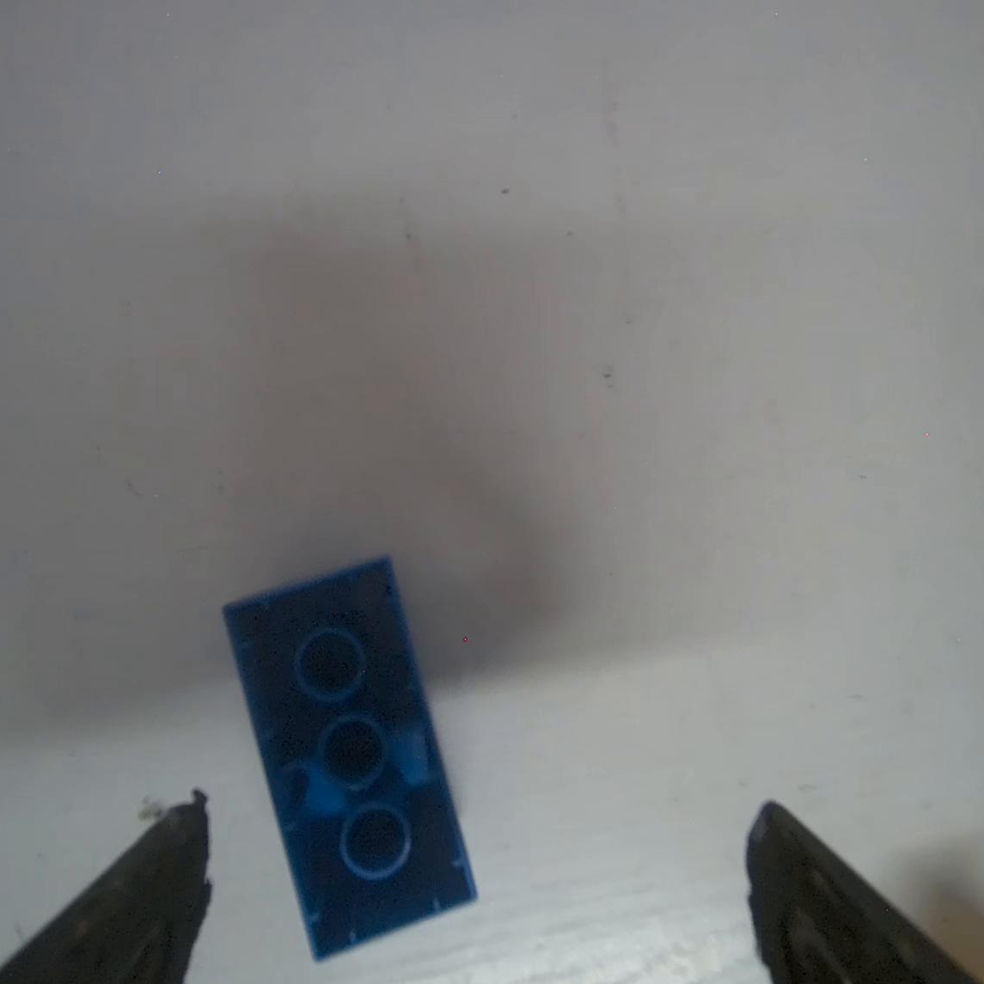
- the blue brick width estimate: 31 mm
- camera range to the blue brick: 110 mm
- the blue brick longest visible dimension: 64 mm
